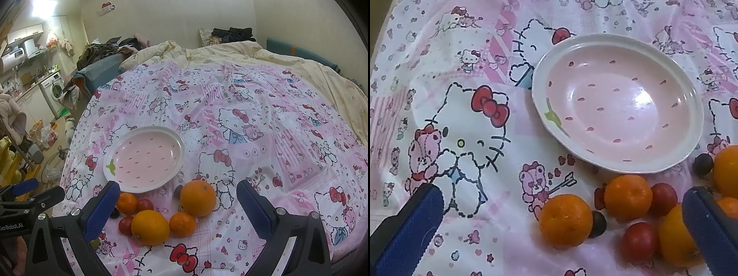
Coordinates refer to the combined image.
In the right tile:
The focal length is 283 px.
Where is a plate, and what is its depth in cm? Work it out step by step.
Pixel: (690, 105)
Edges: (534, 70), (700, 137)
Size in the image = sqrt((700 - 534)^2 + (137 - 70)^2) = 179 px
Real size: about 19.9 cm
Depth = focal length * real size / size in the image = 283 * 19.9 / 179 = 31.5 cm
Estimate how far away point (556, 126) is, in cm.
27.5
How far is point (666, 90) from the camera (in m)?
0.34
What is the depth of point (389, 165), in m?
0.24
